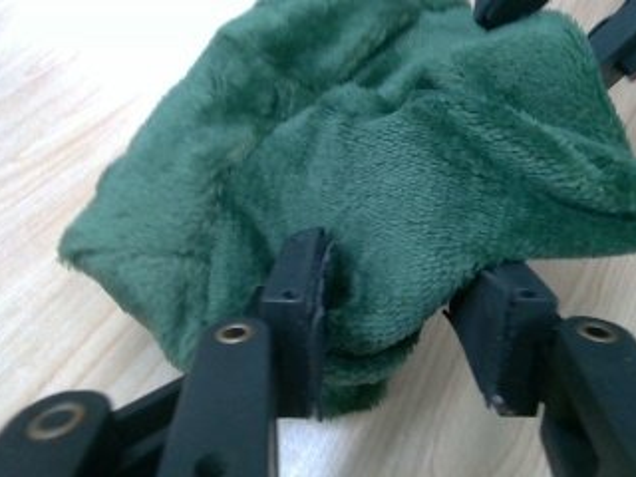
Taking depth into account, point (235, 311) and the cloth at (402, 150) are 5.1 centimeters apart.
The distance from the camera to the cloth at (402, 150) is 9.1 centimeters.
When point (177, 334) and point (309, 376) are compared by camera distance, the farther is point (177, 334).
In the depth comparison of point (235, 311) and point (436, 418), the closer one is point (235, 311).
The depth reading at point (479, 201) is 8.4 centimeters.
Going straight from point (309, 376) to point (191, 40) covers 22.5 centimeters.
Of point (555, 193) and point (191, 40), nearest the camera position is point (555, 193).
